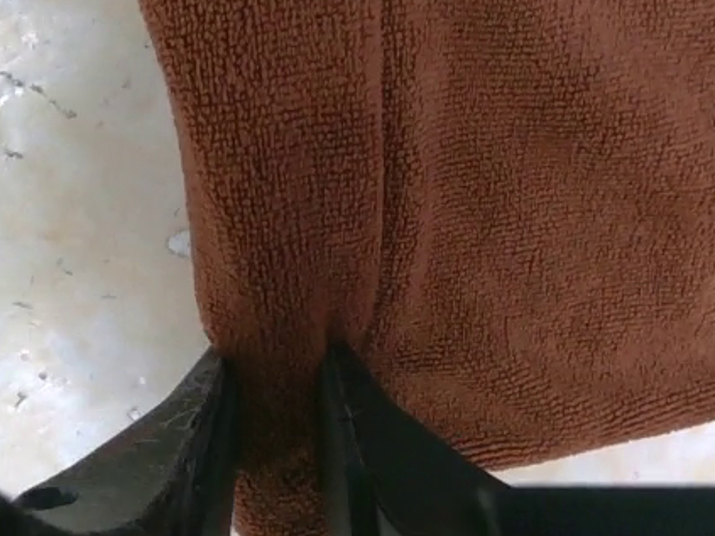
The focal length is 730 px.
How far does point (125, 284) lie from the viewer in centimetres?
13.8

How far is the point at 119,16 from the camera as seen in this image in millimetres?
120

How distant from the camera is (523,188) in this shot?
0.141 m

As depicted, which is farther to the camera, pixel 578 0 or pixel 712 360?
pixel 712 360

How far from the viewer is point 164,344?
14.5cm

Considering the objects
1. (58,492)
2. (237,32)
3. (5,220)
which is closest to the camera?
(58,492)

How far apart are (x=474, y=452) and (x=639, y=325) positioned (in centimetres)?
4.4

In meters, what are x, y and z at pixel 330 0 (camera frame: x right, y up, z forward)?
(-0.004, 0.041, 0.110)

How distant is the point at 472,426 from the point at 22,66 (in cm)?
11.0

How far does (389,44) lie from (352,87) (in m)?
0.011

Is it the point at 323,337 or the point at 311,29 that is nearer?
the point at 311,29

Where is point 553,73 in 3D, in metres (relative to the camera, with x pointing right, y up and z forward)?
(0.035, 0.035, 0.133)

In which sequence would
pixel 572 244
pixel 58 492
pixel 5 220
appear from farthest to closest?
pixel 572 244, pixel 5 220, pixel 58 492

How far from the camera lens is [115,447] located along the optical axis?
0.089 metres

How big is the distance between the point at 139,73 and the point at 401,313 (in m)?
0.065

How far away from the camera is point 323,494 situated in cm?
13.3

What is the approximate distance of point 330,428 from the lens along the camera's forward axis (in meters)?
0.111

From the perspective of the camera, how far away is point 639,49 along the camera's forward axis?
0.136m

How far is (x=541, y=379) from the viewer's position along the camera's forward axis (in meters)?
0.156

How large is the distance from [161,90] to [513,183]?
67mm

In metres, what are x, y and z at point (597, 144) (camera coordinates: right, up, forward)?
(0.045, 0.023, 0.141)

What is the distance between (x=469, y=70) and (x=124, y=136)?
2.45 inches

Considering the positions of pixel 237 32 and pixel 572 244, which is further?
pixel 572 244
